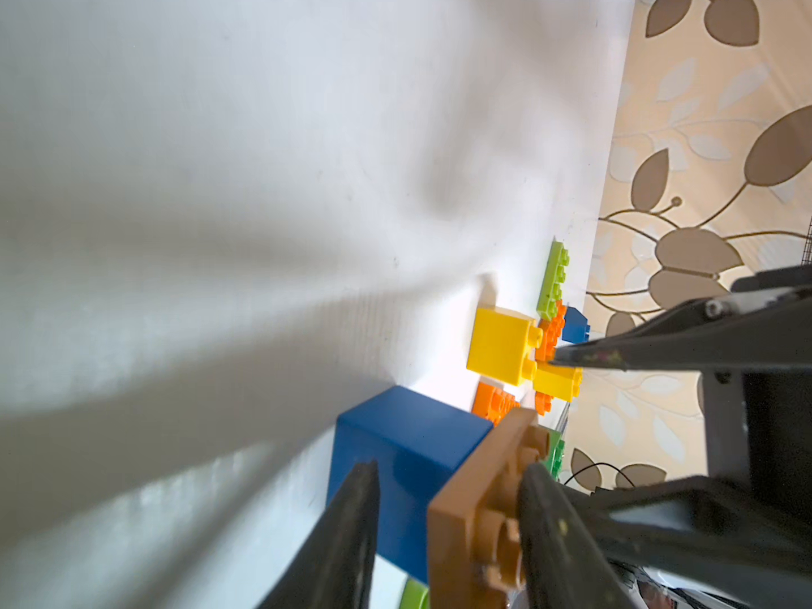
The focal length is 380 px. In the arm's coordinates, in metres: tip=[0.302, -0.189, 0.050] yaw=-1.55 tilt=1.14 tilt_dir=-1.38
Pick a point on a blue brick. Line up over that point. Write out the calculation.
Blue brick: pixel (403, 430)
Spot straight below the gripper: (427, 473)
Offset right in the image ≈ 0.007 m, after correcting for the viewing angle (in raw pixels, the point is left of the landing spot)
Offset up in the image ≈ 0.002 m
Image right, in the arm's axes = (cos(yaw), sin(yaw)) = (cos(-1.55), sin(-1.55)) = (0.021, -1.000)
Image up, in the arm's axes = (-sin(yaw), cos(yaw)) = (1.000, 0.021)
Move = offset right × image right + offset up × image up = 0.007 × (0.021, -1.000) + 0.002 × (1.000, 0.021) = (0.002, -0.007) m
Target = tip + move = (0.302, -0.189) + (0.002, -0.007) = (0.304, -0.196) m
Length of the move = √(0.002² + (-0.007)²) = 0.007 m
Lined up before the move (within 0.02 m)? 0.007 < 0.02, so yes
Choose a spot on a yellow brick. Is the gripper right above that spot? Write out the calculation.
Yellow brick: pixel (505, 336)
Spot straight below the gripper: (427, 473)
Offset right in the image ≈ 0.101 m
Offset up in the image ≈ -0.013 m, after correcting for the viewing angle (in raw pixels, the point is above the landing spot)
Image right, in the arm's axes = (cos(yaw), sin(yaw)) = (cos(-1.55), sin(-1.55)) = (0.021, -1.000)
Image up, in the arm's axes = (-sin(yaw), cos(yaw)) = (1.000, 0.021)
Move = offset right × image right + offset up × image up = 0.101 × (0.021, -1.000) + (-0.013) × (1.000, 0.021) = (-0.011, -0.101) m
Target = tip + move = (0.302, -0.189) + (-0.011, -0.101) = (0.291, -0.290) m
Length of the move = √((-0.011)² + (-0.101)²) = 0.102 m
Lined up (within 0.02 m)? 0.102 ≥ 0.02, so no
